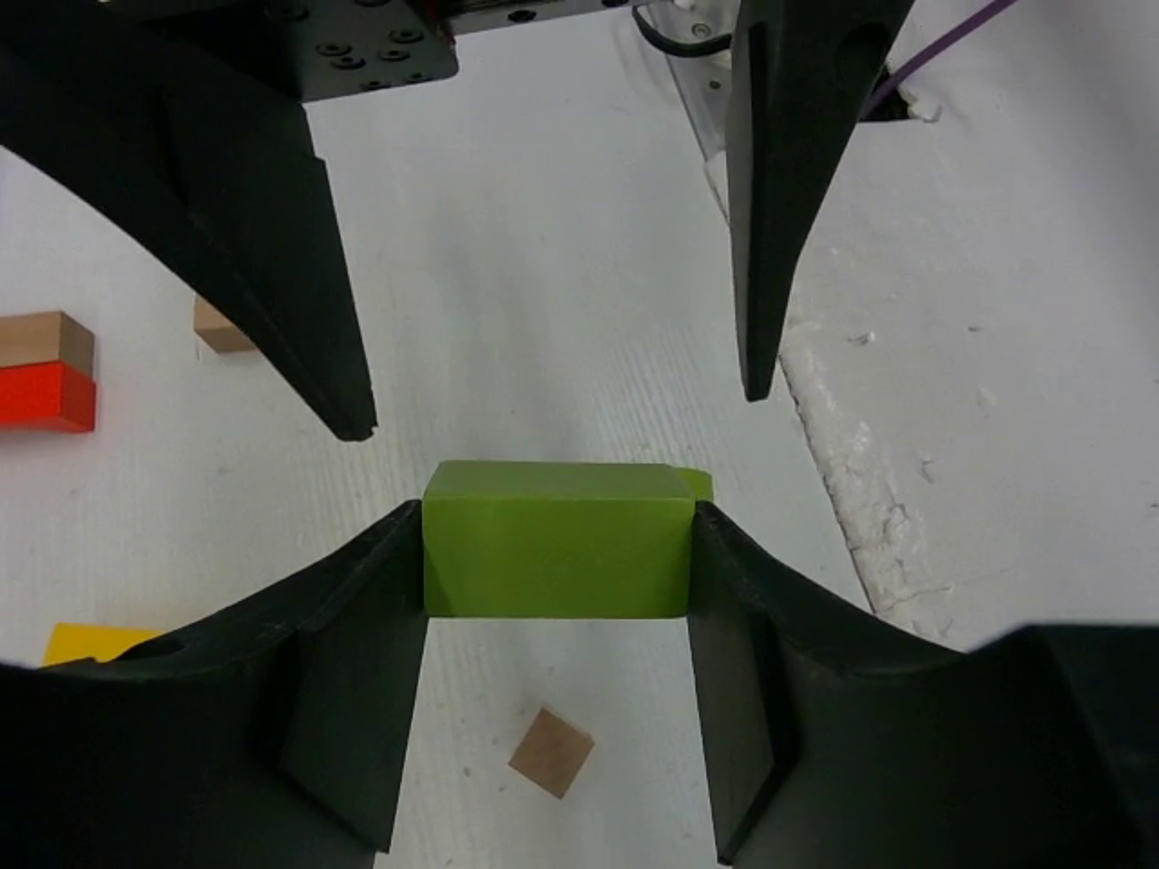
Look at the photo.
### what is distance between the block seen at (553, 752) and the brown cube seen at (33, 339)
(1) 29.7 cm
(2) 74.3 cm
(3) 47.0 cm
1

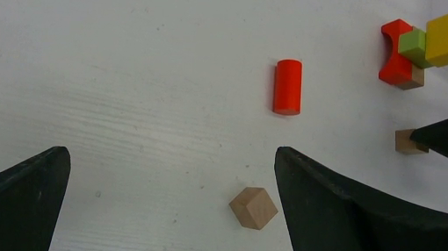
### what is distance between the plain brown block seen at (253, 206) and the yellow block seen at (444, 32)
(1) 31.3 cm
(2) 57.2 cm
1

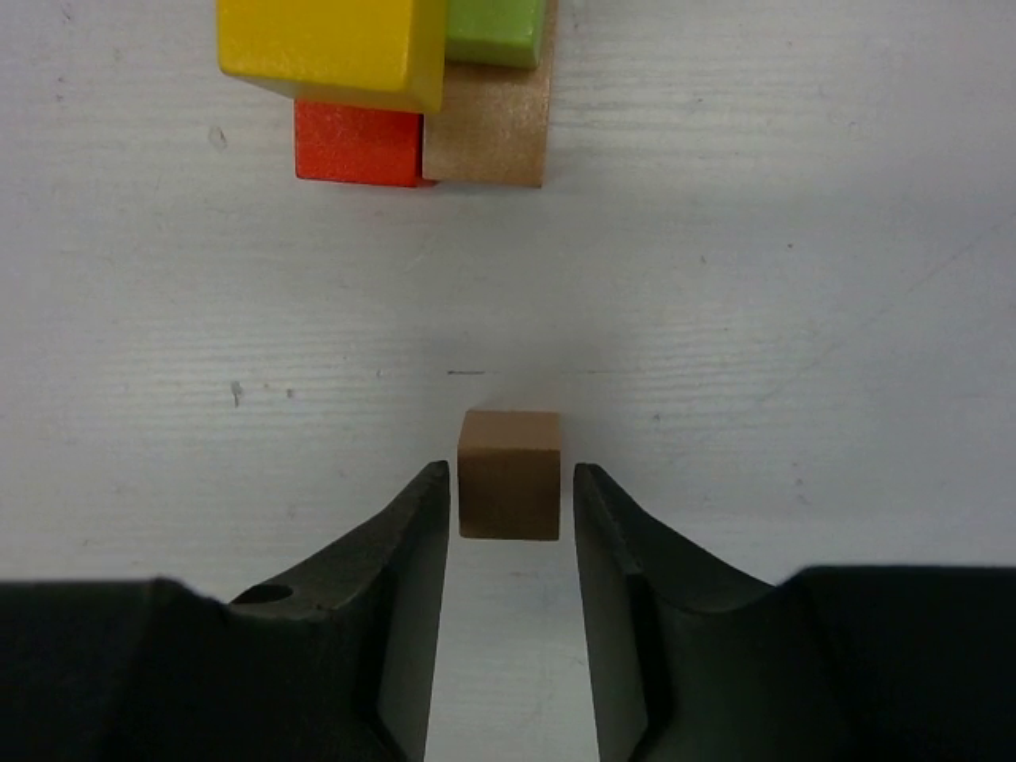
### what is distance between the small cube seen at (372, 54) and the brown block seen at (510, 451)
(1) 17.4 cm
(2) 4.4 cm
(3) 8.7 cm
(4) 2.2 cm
3

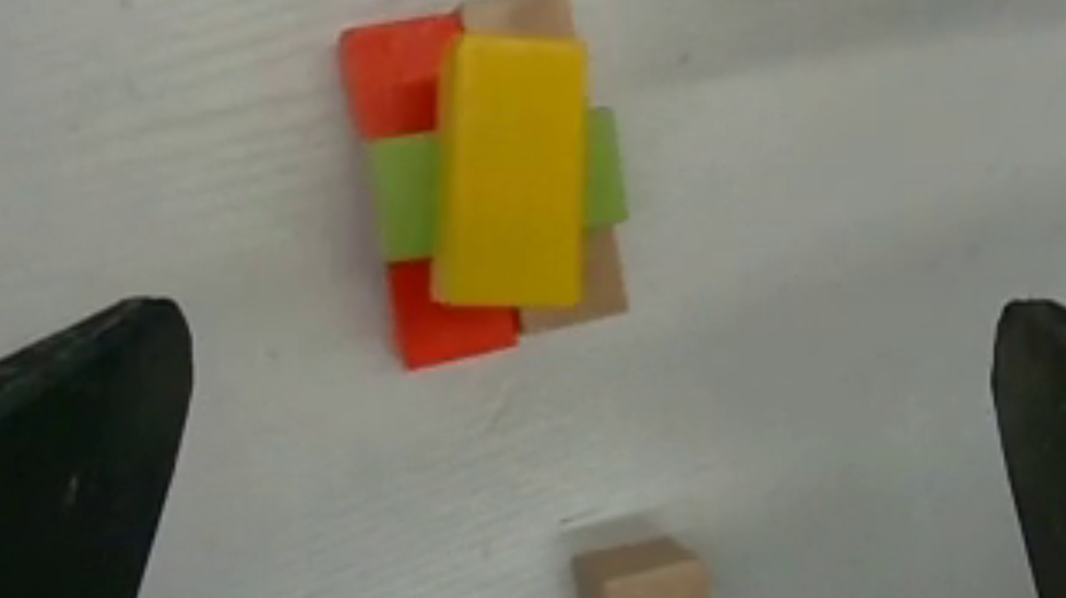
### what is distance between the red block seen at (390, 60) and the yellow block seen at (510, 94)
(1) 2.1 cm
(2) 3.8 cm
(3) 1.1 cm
2

